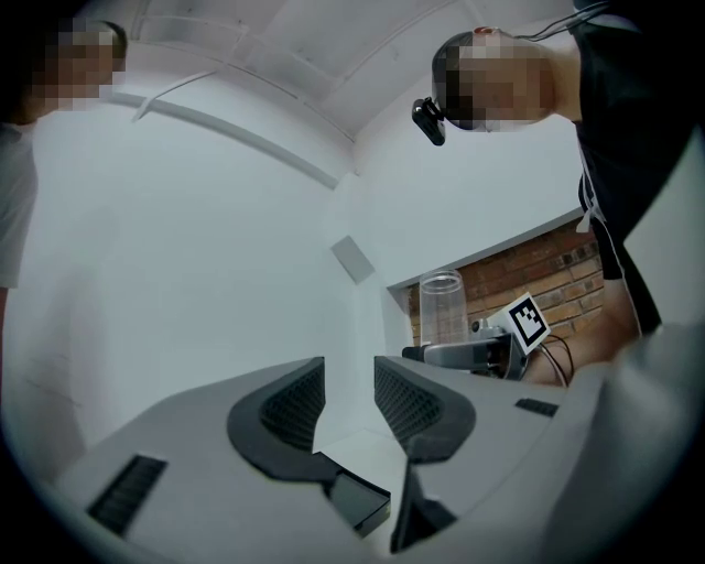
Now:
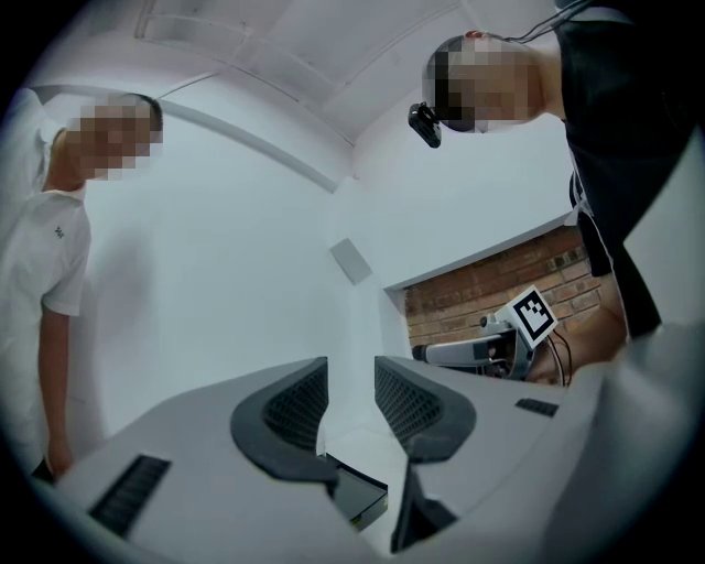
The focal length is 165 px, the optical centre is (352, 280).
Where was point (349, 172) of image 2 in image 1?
[351, 168]
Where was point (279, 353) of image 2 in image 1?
[278, 354]
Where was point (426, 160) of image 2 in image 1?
[430, 158]
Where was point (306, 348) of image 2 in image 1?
[304, 348]
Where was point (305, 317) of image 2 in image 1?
[305, 317]
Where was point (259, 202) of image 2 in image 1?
[258, 199]
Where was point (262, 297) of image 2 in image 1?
[261, 297]
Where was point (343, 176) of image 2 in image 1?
[344, 173]
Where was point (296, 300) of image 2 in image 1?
[296, 299]
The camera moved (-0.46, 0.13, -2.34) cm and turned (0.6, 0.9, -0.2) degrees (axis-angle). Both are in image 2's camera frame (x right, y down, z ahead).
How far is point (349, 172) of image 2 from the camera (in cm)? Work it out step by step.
Match in image 1: (351, 168)
Lens distortion: too large to triangulate
Depth by eye ≈ 121.9 cm
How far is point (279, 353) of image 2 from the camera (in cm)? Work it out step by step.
Match in image 1: (278, 354)
Lens distortion: too large to triangulate
Depth by eye ≈ 53.2 cm
